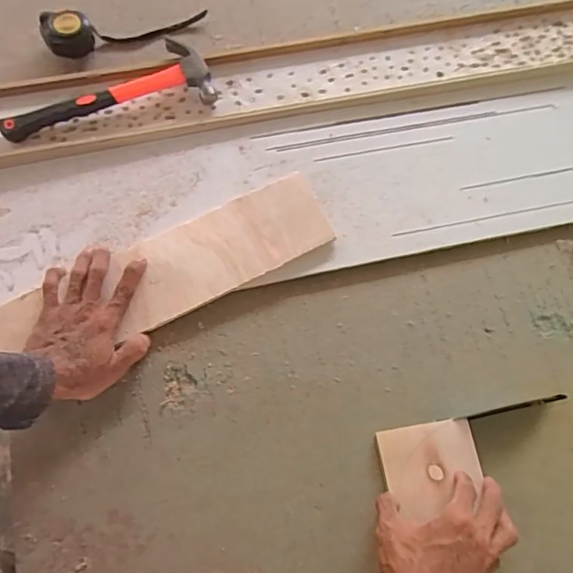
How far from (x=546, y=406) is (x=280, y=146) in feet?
1.438

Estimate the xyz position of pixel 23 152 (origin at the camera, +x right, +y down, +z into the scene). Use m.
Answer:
(-0.322, -0.162, 0.667)

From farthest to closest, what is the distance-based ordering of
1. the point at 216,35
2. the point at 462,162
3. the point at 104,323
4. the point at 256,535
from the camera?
the point at 216,35, the point at 462,162, the point at 104,323, the point at 256,535

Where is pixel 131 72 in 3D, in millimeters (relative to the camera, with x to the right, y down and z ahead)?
(-197, -270, 701)

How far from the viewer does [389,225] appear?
64.1 cm

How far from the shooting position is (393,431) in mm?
552

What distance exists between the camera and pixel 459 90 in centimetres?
71.4

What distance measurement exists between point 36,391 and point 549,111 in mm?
693

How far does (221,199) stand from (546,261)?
396 millimetres

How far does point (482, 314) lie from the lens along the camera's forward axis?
1.990ft

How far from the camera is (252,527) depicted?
20.41 inches

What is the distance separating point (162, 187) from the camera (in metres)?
0.660

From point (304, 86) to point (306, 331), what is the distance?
1.083 ft

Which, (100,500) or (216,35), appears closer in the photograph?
(100,500)

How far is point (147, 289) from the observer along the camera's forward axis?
1.980 feet

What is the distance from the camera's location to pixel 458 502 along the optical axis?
0.457m

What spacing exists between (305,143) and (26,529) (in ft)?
1.757

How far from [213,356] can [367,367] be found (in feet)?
0.571

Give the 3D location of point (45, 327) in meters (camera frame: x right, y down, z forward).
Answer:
(-0.254, 0.045, 0.560)

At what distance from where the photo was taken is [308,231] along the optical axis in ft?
2.056

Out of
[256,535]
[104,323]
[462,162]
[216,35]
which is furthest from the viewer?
[216,35]

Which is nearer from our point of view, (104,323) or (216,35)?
(104,323)

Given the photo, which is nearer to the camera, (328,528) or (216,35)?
(328,528)
